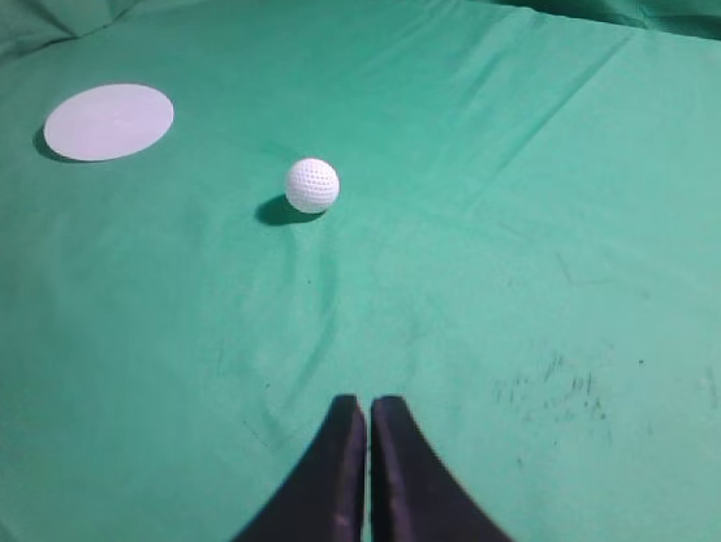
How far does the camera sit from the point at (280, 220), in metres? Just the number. 0.480
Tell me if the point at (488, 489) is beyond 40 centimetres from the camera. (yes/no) No
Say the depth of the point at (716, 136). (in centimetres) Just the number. 48.9
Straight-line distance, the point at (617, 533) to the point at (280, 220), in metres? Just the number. 0.302
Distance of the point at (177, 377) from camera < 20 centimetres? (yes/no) No
